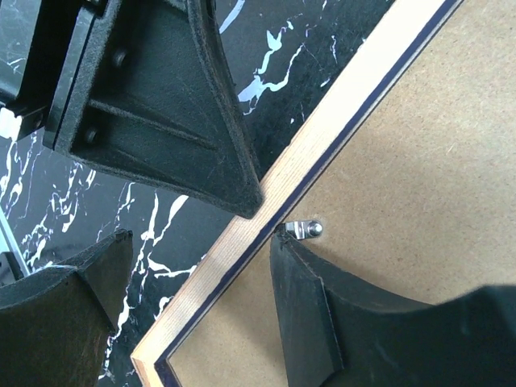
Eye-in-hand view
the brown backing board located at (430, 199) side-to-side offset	Right: 0.081 meters
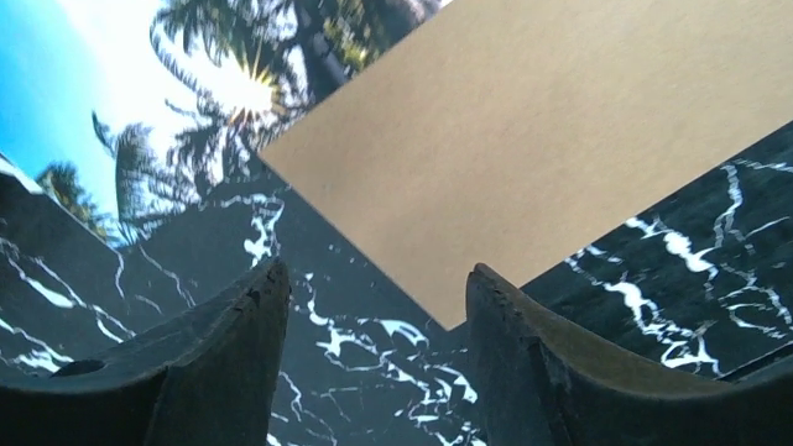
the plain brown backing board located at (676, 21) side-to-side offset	Right: 0.110 meters
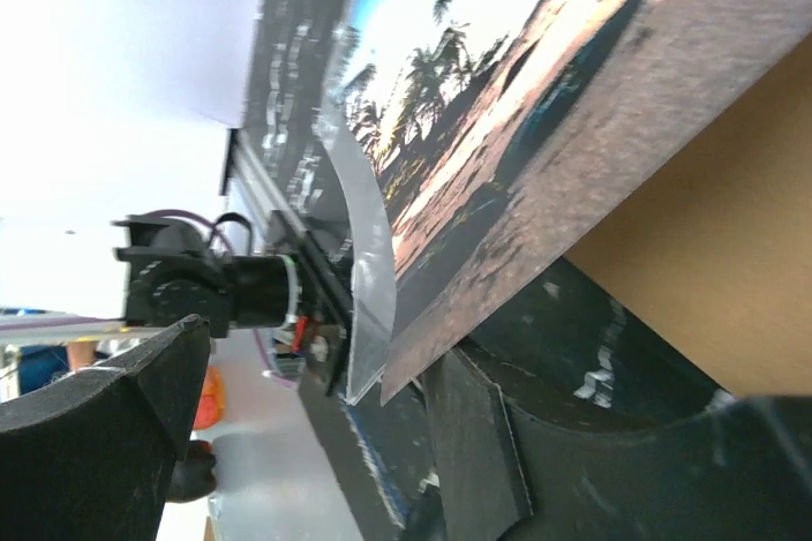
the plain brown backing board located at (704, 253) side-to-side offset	Right: 0.116 meters
